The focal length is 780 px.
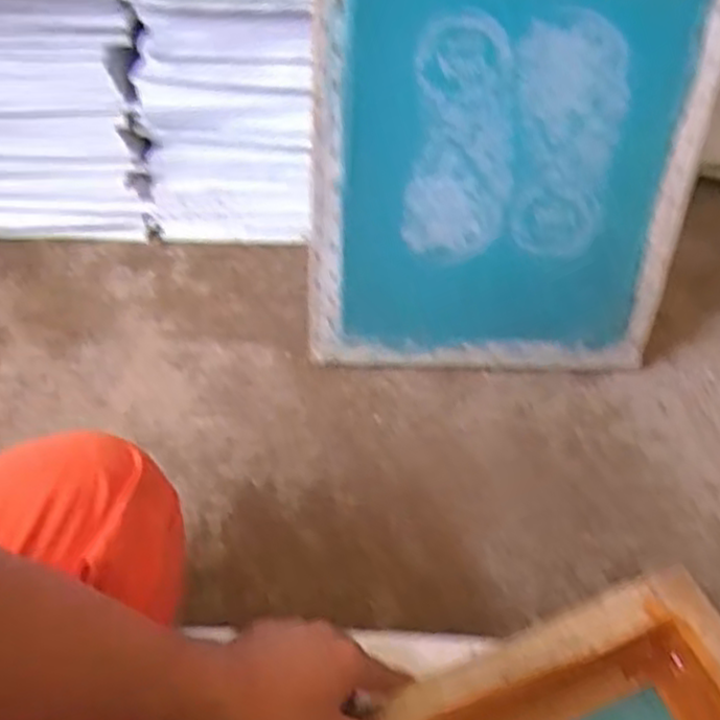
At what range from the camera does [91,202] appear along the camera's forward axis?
0.931m

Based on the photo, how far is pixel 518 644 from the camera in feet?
1.847

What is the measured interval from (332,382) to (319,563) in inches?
7.91

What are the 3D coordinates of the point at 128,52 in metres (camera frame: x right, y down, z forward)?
(-0.249, -0.329, 0.815)

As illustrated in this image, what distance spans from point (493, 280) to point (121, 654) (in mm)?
507

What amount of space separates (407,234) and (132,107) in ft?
1.164

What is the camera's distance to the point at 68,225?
947 millimetres

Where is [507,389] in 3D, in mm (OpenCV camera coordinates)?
(161, 31, 849)

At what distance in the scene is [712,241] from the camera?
98.3 centimetres

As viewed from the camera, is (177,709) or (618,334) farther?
(618,334)

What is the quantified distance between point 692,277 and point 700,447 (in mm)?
247

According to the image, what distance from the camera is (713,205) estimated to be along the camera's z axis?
3.304ft

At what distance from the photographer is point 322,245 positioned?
77.9 centimetres

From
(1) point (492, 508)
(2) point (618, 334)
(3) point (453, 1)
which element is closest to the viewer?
(3) point (453, 1)

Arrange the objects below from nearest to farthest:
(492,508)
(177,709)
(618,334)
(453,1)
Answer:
1. (177,709)
2. (453,1)
3. (492,508)
4. (618,334)

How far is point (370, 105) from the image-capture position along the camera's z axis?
0.679 m

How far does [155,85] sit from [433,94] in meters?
0.344

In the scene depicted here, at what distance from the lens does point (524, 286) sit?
0.797 meters

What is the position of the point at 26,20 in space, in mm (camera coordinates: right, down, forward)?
(-341, -347, 777)

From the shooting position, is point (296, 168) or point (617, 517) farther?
point (296, 168)

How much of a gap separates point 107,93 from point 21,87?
9.2cm

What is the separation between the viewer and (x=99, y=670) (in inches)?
16.39

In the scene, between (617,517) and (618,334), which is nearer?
(617,517)
